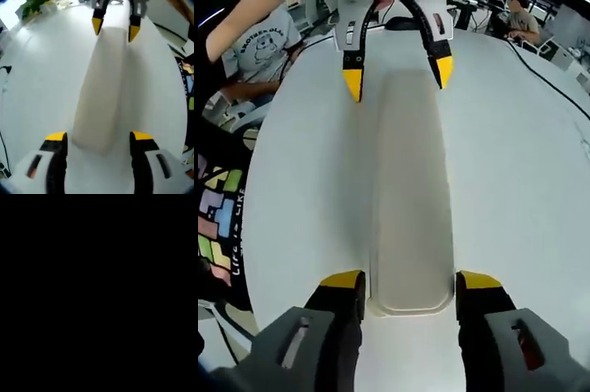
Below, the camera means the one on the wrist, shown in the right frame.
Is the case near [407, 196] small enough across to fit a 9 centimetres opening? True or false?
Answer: True.
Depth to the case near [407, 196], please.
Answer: Approx. 11.4 centimetres.
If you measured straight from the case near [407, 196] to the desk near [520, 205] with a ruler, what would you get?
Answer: Approx. 12.2 centimetres.
